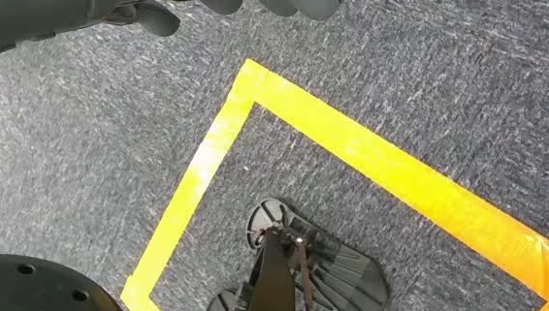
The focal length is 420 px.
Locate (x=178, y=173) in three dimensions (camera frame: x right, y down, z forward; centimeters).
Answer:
(-17.4, 3.3, 75.0)

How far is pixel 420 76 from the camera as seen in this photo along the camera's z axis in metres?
0.552

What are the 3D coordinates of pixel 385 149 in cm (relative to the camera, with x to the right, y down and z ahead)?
(14.6, -0.9, 57.4)

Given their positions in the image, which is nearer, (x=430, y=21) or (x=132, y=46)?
(x=430, y=21)

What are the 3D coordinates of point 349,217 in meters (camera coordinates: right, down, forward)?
(0.101, 0.085, 0.597)

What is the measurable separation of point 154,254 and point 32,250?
16.27 inches

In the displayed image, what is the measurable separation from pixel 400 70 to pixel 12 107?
0.974m

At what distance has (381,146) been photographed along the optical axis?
576 mm

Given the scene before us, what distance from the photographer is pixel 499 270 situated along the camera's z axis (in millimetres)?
515

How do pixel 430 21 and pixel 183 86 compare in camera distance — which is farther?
pixel 183 86

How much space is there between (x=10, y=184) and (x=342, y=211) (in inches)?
34.93

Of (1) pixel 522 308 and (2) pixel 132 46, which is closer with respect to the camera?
(1) pixel 522 308

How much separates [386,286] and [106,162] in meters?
0.590

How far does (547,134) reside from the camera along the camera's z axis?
49.2cm

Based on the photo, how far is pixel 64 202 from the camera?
915 mm

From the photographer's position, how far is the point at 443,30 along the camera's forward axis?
1.766ft

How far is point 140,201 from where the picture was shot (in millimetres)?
799

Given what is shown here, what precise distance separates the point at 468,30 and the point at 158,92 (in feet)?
1.709

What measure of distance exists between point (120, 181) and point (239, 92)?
0.328m

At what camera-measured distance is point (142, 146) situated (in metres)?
0.795

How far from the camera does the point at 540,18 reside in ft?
1.614
